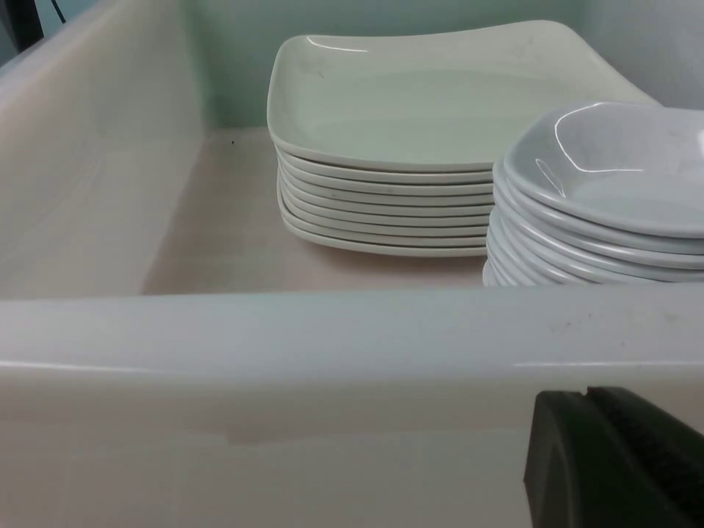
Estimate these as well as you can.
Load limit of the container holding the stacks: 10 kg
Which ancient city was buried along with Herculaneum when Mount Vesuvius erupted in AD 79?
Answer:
The Roman city of Pompeii was buried in that eruption.
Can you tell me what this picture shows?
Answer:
Two stacks of dishes sit inside a large container with a thick rim, with a dark object poking in at the lower right corner.
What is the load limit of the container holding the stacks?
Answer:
10 kg
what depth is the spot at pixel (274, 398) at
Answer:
approx. 12.4 centimeters
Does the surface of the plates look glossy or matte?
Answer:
It looks smooth and glossy, with bright reflections of light.
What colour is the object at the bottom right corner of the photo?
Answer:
It is black or very dark grey.
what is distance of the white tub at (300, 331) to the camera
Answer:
approx. 12.8 centimeters
